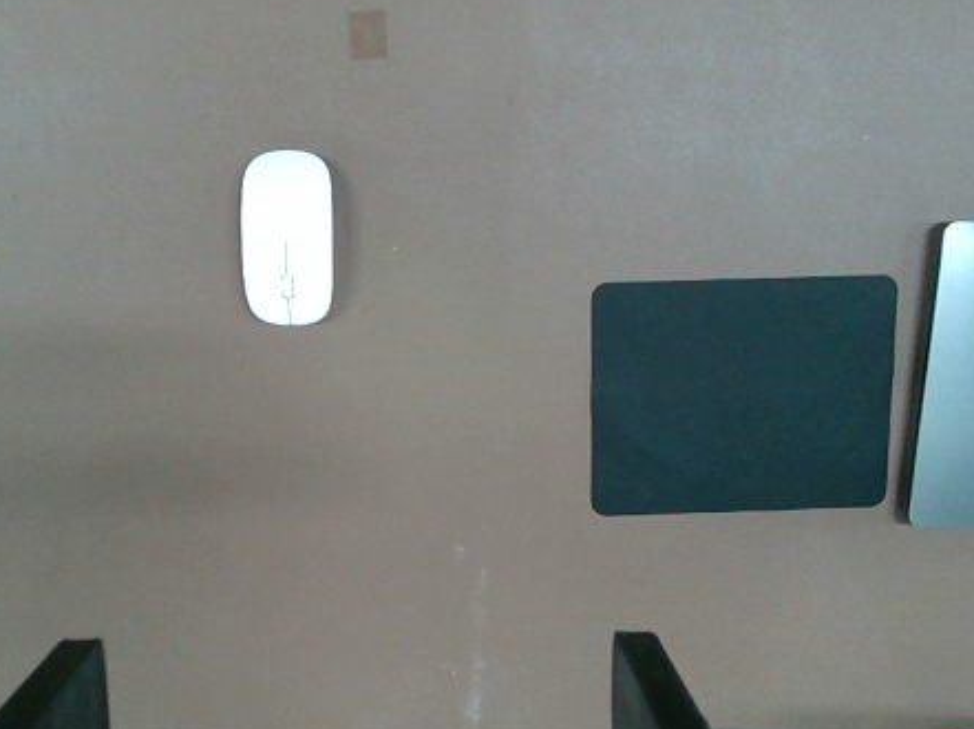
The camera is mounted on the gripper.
Operator: What distance separates the mouse @ <286, 197> from the camera? (in centimeters) Tell me briefly.
Robot: The distance from the camera to the mouse @ <286, 197> is 55.0 cm.
Operator: Let's figure out how wide the mouse @ <286, 197> is. (in centimeters) Tell me briefly.
Robot: The mouse @ <286, 197> is roughly 5.9 cm across.
Operator: How long does the mouse @ <286, 197> measure from end to end? (in centimeters) Tell me briefly.
Robot: The estimated length of the mouse @ <286, 197> is 11.3 cm.
